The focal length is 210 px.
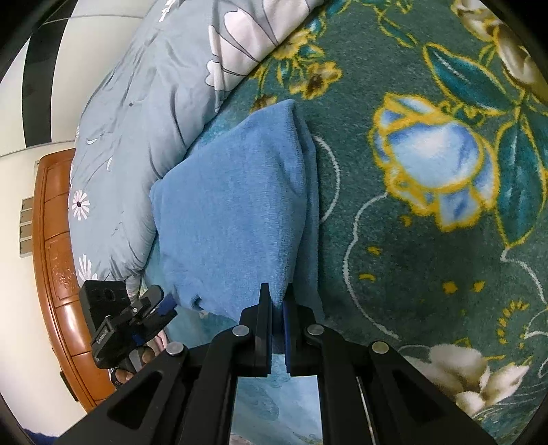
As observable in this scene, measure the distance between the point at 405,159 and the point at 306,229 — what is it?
73mm

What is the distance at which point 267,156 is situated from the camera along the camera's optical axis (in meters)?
0.116

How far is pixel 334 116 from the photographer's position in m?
0.119

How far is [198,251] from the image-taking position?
0.165m

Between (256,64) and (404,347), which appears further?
(256,64)

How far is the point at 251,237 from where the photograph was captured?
0.125 meters

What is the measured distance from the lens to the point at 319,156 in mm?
130

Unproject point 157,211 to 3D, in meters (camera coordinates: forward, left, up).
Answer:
(0.198, 0.124, 0.024)

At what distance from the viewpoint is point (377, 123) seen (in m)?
0.102

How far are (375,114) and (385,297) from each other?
11.3 centimetres

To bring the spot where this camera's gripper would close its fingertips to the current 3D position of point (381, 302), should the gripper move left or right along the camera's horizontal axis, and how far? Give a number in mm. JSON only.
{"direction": "right", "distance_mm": 66}

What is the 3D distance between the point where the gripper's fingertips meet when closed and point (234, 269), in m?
0.032

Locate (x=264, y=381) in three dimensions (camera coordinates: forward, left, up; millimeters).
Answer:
(185, 11, -159)

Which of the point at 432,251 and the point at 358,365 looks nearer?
the point at 358,365

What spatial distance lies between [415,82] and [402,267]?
0.373ft

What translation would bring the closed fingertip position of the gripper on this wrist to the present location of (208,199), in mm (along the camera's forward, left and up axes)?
(23, 51, 62)

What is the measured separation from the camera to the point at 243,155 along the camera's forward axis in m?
0.125

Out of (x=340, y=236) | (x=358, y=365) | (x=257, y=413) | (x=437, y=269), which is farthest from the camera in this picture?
(x=257, y=413)

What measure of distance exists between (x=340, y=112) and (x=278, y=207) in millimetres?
77

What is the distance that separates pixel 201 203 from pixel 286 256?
0.087 m

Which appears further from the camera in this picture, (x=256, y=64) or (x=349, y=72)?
(x=256, y=64)

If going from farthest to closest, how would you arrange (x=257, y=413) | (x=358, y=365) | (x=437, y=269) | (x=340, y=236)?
(x=257, y=413) > (x=340, y=236) > (x=437, y=269) > (x=358, y=365)

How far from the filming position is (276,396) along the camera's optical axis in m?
0.177

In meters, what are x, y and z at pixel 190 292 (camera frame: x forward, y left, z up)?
(0.177, 0.077, -0.055)

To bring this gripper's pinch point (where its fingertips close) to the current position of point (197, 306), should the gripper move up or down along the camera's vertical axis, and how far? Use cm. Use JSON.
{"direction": "down", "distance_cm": 3.2}

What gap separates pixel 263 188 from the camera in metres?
0.116

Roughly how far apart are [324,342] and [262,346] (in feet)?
0.076
